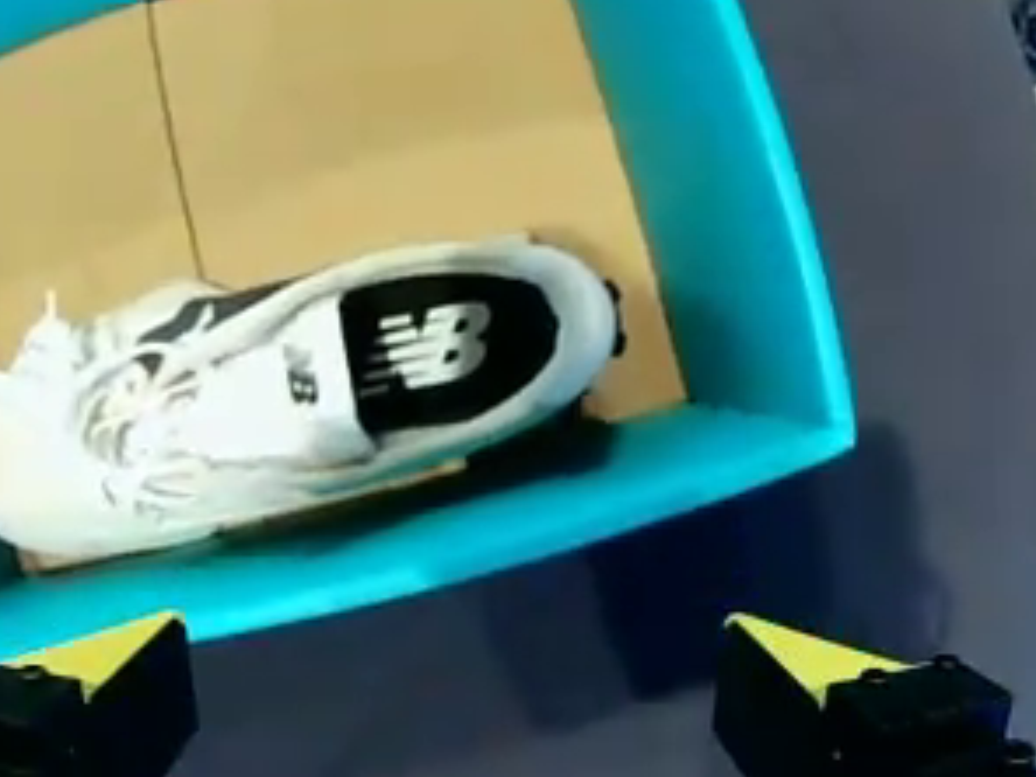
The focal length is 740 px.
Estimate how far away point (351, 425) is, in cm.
22.7
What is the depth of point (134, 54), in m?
0.329
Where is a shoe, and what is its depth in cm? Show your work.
Location: (166, 425)
Opposite edges: (270, 290), (307, 507)
Apparent size = sqrt((307 - 270)^2 + (507 - 290)^2) = 220 px
Real size: about 7.4 cm
Distance from the camera = focal length * real size / apparent size = 740 * 7.4 / 220 = 24.9 cm
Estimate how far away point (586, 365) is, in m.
0.228
